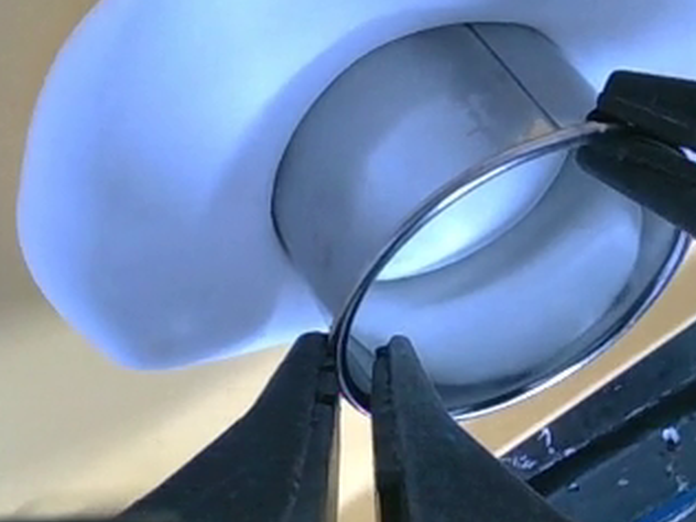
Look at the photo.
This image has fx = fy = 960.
The camera sees point column 272, row 307 at a depth of 16.3 cm.
Measured from the camera, point column 664, row 371 is 27.3 cm away.
Looking through the camera, point column 212, row 91 is about 13.0 cm away.
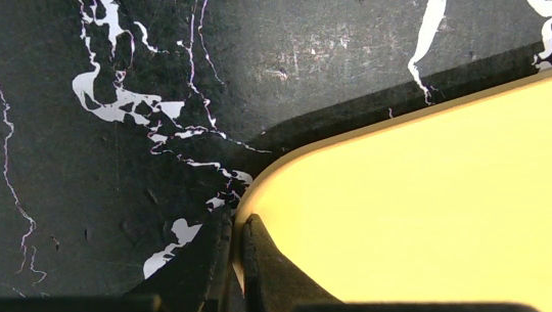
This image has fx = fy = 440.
The camera sees point column 204, row 286 at a depth of 8.2 cm.
Measured from the camera, point column 322, row 5 is 12.4 cm away.
Looking through the camera, point column 529, row 106 is about 14.9 cm away.
